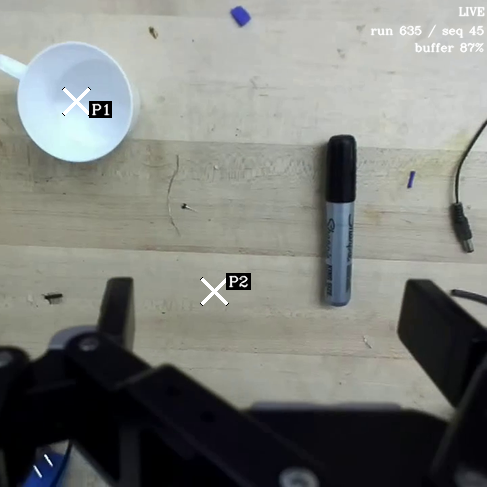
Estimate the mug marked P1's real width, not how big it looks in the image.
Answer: 7.1 cm
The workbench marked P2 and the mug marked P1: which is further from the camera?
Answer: The workbench
